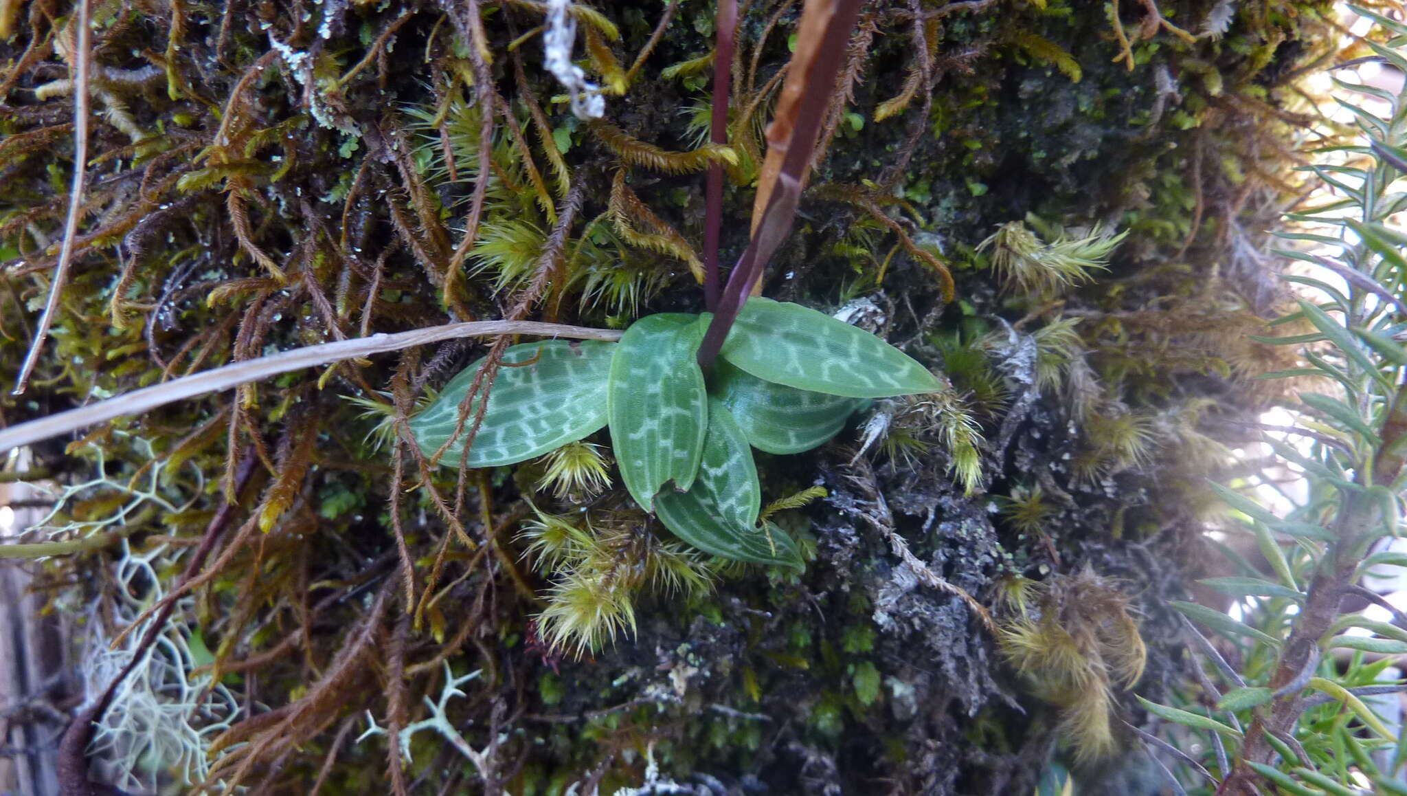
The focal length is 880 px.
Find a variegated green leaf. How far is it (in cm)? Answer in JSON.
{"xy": [821, 352], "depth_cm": 13.6}
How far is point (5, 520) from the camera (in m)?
0.18
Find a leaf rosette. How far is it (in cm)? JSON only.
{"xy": [685, 413], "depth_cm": 13.9}
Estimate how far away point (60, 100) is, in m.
0.15
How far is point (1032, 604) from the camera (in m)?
0.14
